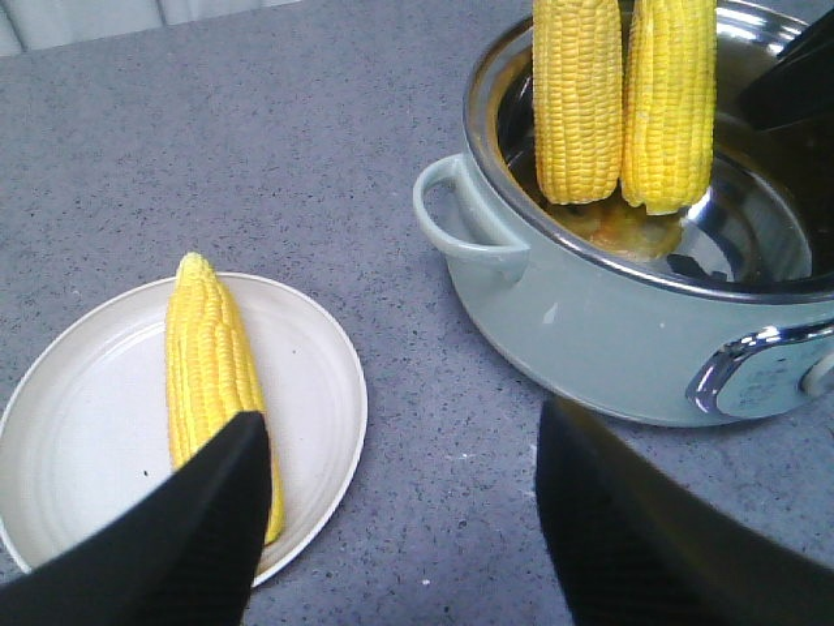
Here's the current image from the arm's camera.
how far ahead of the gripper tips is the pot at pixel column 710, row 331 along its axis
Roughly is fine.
0.15 m.

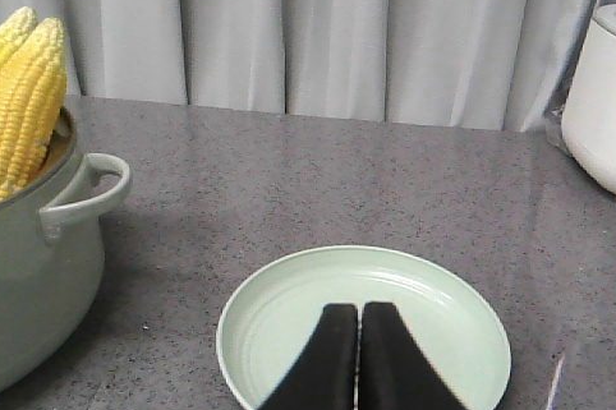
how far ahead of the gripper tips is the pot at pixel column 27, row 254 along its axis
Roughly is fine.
0.22 m.

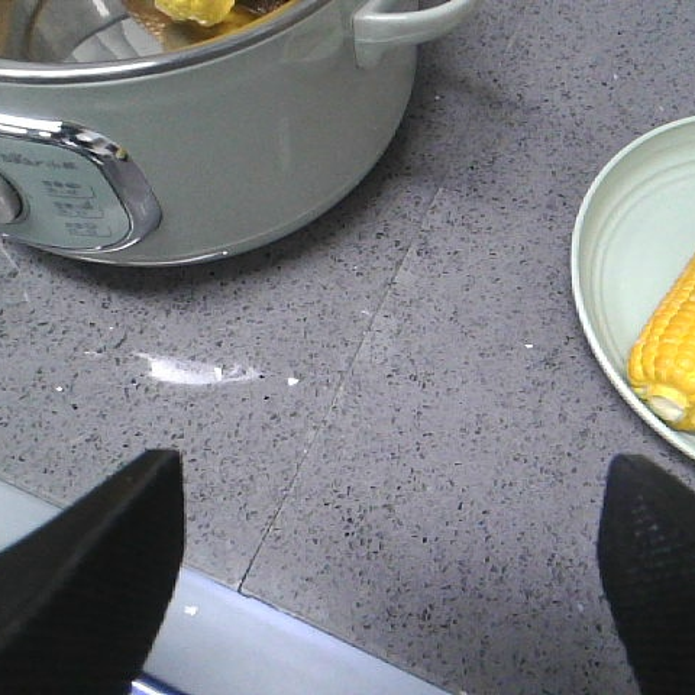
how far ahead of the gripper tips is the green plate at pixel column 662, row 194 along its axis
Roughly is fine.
0.26 m.

